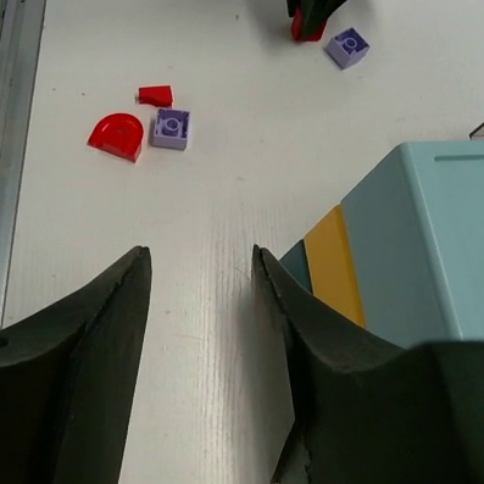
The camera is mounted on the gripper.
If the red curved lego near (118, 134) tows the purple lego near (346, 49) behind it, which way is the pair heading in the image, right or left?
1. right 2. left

2. left

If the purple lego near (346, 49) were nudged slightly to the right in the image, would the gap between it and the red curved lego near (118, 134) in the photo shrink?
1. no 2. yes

1. no

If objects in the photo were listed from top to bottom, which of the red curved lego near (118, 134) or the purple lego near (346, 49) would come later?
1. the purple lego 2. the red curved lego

2. the red curved lego

